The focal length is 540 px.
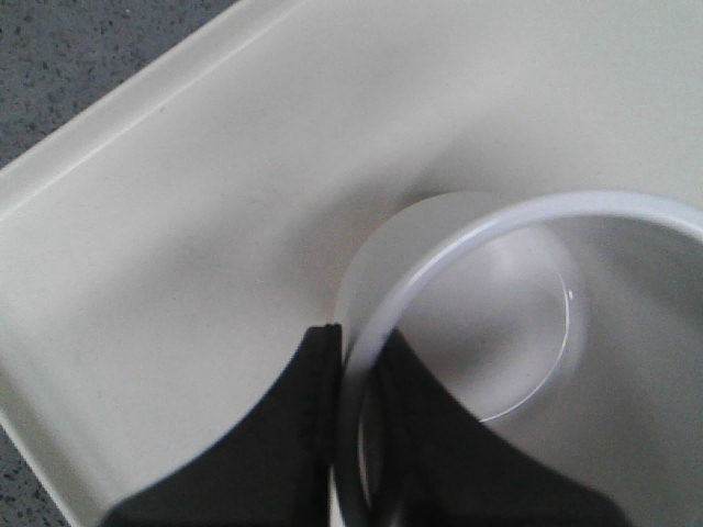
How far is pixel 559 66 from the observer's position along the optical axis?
210 millimetres

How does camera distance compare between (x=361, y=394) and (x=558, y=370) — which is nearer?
(x=361, y=394)

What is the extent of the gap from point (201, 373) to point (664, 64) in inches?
8.33

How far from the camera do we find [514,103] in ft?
0.683

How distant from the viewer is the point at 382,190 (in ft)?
0.670

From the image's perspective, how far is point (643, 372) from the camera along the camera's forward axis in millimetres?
154

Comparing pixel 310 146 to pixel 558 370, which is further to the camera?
pixel 310 146

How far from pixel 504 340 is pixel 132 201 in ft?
0.473

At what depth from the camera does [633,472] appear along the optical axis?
5.79 inches

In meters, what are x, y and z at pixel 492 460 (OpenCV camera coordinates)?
(0.018, 0.028, 0.070)

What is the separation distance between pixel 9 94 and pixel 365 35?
13.8 centimetres

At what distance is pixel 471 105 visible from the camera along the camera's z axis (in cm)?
20.8

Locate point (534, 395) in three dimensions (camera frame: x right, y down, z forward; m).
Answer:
(0.063, 0.054, 0.186)

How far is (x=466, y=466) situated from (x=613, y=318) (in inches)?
4.68

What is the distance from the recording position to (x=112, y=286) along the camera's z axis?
0.199 m

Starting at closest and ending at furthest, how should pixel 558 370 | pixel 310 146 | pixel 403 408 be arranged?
pixel 403 408 < pixel 558 370 < pixel 310 146

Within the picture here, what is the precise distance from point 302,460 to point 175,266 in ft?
0.478

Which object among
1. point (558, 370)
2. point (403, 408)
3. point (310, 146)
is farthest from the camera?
point (310, 146)

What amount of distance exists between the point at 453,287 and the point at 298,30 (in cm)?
11.4

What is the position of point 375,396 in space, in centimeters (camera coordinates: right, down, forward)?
(0.4, 2.9, 9.9)

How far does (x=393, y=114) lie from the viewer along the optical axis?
0.679ft

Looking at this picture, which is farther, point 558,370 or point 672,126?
point 672,126

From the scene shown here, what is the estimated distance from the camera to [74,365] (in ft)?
0.644
